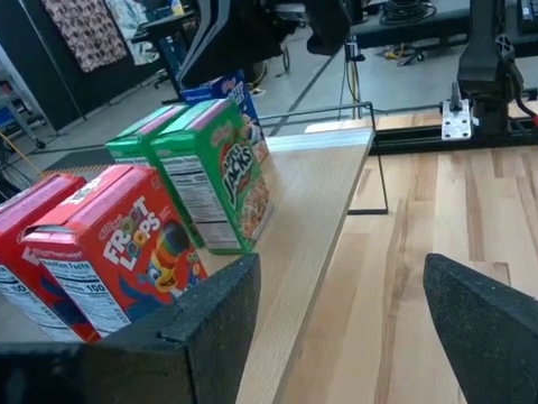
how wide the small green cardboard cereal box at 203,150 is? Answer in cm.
7.5 centimeters.
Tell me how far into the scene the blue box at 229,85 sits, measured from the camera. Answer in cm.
41.4 centimeters.
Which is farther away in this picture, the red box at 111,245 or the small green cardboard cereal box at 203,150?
The small green cardboard cereal box.
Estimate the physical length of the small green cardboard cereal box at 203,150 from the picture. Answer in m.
0.126 meters.
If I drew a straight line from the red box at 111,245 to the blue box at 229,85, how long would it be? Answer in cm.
26.5 centimeters.
